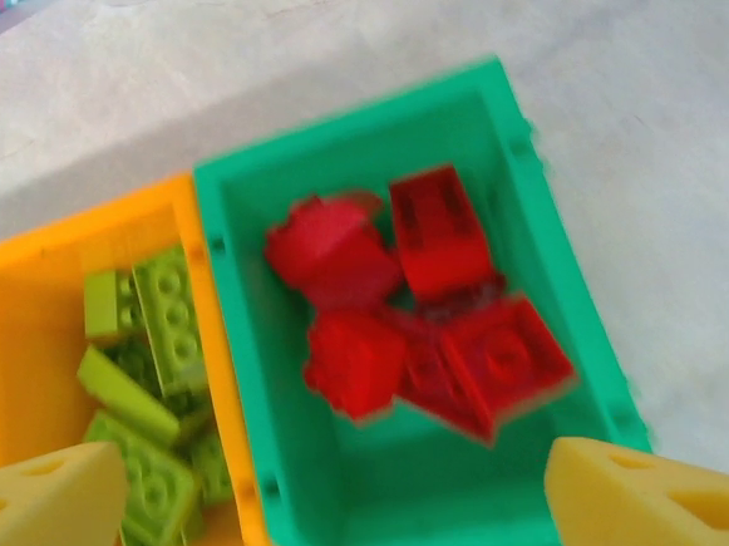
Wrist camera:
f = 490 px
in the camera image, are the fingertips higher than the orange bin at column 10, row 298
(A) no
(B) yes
(A) no
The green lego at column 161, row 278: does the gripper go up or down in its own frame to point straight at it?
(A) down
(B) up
(A) down
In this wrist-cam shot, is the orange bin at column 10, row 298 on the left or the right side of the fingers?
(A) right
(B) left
(B) left
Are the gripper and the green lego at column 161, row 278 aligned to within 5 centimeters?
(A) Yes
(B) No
(B) No
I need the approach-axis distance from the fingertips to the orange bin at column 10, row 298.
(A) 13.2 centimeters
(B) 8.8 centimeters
(A) 13.2 centimeters
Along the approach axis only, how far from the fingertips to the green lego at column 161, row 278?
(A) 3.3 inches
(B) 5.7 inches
(B) 5.7 inches
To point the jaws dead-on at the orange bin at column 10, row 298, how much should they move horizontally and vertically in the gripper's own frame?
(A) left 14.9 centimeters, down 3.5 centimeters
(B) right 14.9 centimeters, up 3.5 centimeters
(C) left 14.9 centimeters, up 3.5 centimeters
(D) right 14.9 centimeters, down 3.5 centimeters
(A) left 14.9 centimeters, down 3.5 centimeters
